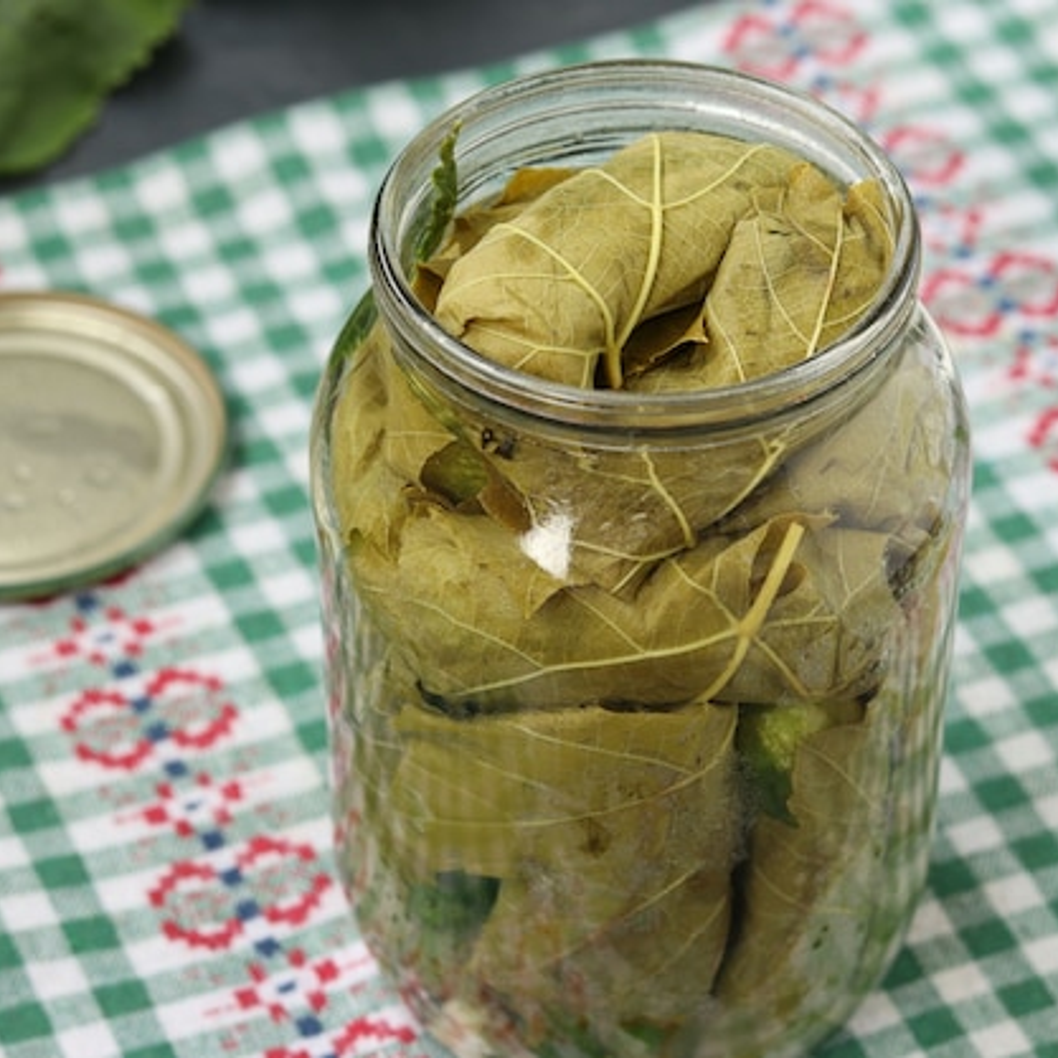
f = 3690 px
Question: Could you estimate how far the spot at (244, 909) is from the camera? (Unit: inches) Round it. Return JSON.
Answer: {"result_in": 26}

Question: How far away from the viewer does the gold metal lid @ (6, 445) sit? (Unit: inches) Round it. Return JSON.
Answer: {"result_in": 29}

Question: distance from camera to the jar rim @ (693, 110)? (Unit: inches) Round it. Return JSON.
Answer: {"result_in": 23}

Question: Depth estimate for the spot at (163, 858), please. (Unit: inches) Round it. Return JSON.
Answer: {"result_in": 26}

